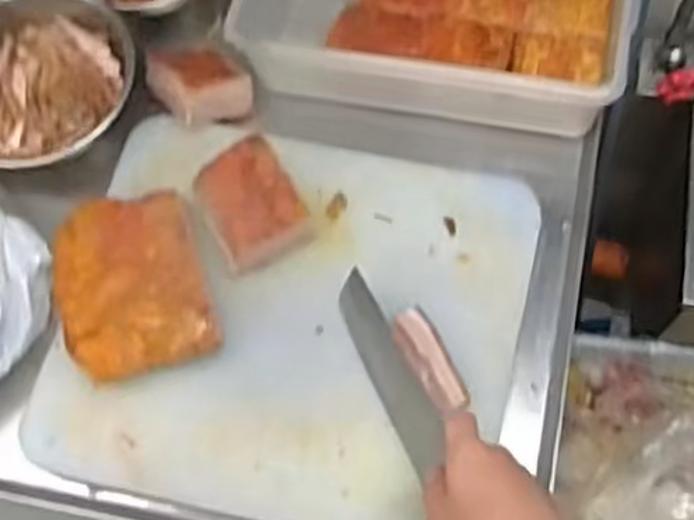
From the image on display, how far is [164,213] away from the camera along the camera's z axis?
30.97 inches

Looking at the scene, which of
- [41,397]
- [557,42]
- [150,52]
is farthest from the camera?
[150,52]

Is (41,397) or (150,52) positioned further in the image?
(150,52)

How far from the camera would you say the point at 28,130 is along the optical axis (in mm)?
849

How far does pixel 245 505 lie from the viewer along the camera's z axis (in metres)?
0.76

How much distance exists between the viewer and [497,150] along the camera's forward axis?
87.0 cm

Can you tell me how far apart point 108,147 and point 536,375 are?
48.8 cm

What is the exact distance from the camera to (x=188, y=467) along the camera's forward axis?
764 mm

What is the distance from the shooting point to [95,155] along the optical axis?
94.3 centimetres

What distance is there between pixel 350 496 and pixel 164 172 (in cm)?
33.9

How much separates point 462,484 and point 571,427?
0.53m

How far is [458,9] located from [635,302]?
0.66m

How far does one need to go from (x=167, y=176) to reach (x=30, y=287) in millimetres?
156

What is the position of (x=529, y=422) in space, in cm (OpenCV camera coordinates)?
(15.3, 13.7, 76.3)

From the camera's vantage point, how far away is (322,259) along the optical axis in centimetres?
80.4

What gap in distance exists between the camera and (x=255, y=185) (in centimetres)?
78.8

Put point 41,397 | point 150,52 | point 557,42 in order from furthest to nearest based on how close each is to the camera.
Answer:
point 150,52
point 557,42
point 41,397

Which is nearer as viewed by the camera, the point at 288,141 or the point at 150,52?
the point at 288,141

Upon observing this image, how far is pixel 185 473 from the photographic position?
763 mm

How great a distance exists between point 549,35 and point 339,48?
7.81 inches

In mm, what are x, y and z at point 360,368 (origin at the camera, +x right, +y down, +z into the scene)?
(11, 91, 770)

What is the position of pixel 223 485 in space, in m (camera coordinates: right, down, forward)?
(-0.103, 0.187, 0.763)

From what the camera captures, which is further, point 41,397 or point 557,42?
point 557,42
